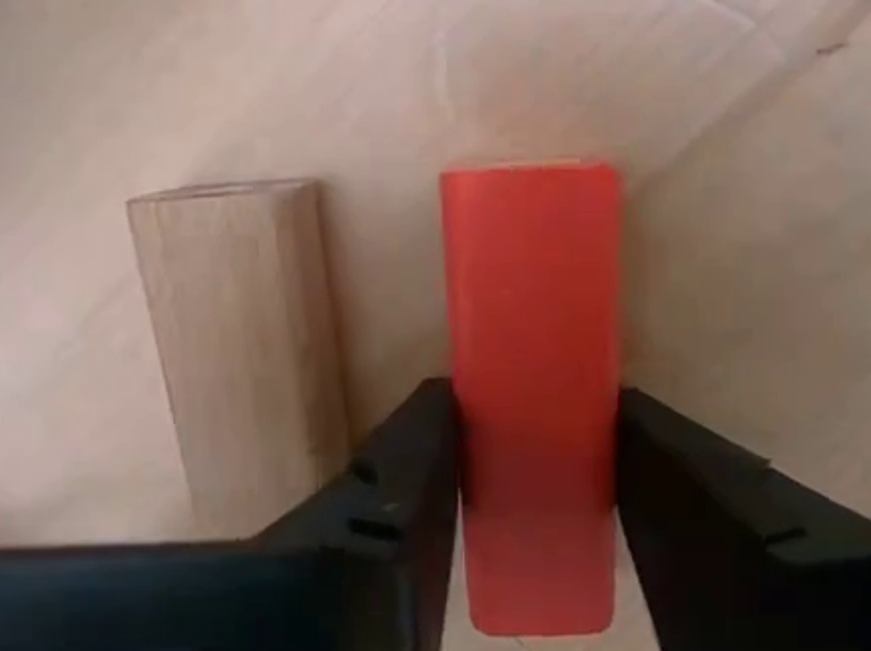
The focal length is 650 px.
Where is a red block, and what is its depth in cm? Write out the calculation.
Location: (529, 214)
Edges: (460, 403), (615, 396)
Size in the image = sqrt((615 - 460)**2 + (403 - 396)**2) = 155 px
Actual size ~ 2.0 cm
Depth = focal length * actual size / size in the image = 650 * 2.0 / 155 = 8.4 cm
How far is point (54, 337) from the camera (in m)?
0.103
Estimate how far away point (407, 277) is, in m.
0.096
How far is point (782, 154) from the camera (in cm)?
8.7
